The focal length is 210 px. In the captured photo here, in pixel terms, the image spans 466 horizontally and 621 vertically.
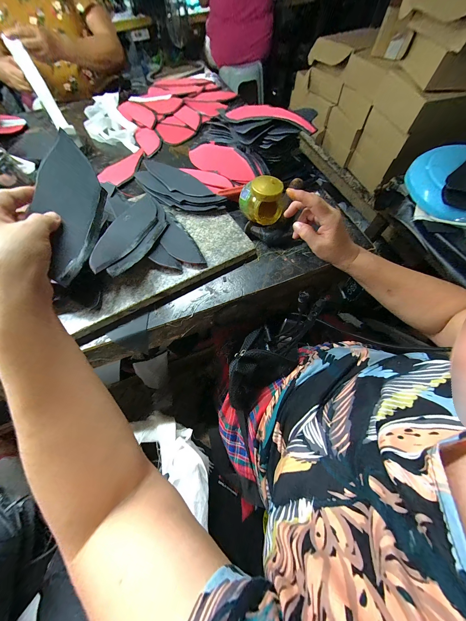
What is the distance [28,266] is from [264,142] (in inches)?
18.39

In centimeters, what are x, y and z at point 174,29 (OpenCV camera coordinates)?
(-35.7, -172.1, 125.7)

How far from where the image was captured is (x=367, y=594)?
0.388ft

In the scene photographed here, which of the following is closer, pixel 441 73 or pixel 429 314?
pixel 429 314

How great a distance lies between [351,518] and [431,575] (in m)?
0.054

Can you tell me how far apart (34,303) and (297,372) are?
1.117 ft

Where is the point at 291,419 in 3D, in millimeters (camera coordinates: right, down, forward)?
(81, 152, 287)

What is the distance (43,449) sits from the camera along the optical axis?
6.39 inches

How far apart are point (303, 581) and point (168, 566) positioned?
0.087 m

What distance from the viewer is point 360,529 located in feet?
0.483

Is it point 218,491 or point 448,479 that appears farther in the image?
point 218,491

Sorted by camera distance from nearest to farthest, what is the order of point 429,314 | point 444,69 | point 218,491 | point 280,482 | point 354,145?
point 280,482 → point 429,314 → point 218,491 → point 444,69 → point 354,145

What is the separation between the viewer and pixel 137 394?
92.8 cm

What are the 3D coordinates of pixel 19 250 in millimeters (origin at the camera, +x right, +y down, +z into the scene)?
(-185, -52, 178)

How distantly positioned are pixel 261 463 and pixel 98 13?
1.415 m

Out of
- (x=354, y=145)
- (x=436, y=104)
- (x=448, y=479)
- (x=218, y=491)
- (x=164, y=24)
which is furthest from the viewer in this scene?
(x=164, y=24)

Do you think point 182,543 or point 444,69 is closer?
point 182,543

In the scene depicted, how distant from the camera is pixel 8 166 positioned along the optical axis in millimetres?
492

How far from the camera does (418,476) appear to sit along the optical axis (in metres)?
0.152

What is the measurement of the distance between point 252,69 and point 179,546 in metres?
2.166

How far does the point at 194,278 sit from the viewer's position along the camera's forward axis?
0.365 metres

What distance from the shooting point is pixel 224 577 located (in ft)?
0.422

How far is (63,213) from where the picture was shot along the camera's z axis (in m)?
0.247
